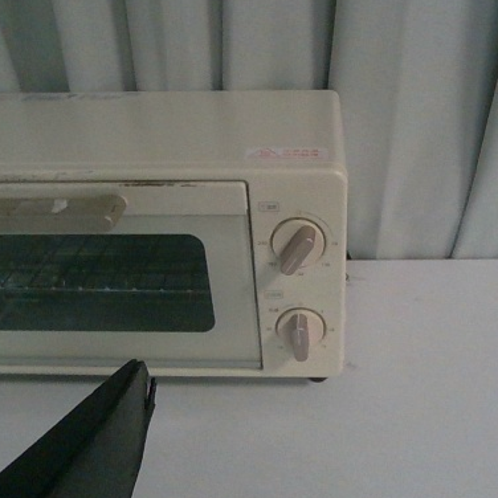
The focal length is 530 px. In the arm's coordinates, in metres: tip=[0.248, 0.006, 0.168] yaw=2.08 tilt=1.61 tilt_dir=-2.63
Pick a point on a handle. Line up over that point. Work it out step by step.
Handle: pixel (13, 209)
Going straight down, the gripper lands: below the image
Gap right in the image ≈ -0.186 m
Gap up in the image ≈ 0.219 m
Image right, in the arm's axes = (cos(yaw), sin(yaw)) = (cos(2.08), sin(2.08)) = (-0.487, 0.873)
Image up, in the arm's axes = (-sin(yaw), cos(yaw)) = (-0.873, -0.487)
Move = gap right × image right + gap up × image up = -0.186 × (-0.487, 0.873) + 0.219 × (-0.873, -0.487) = (-0.101, -0.269) m
Target = tip + move = (0.248, 0.006) + (-0.101, -0.269) = (0.147, -0.263) m
Distance to move = √((-0.101)² + (-0.269)²) = 0.287 m
Lined up before the move (within 0.02 m)? 0.287 ≥ 0.02, so no
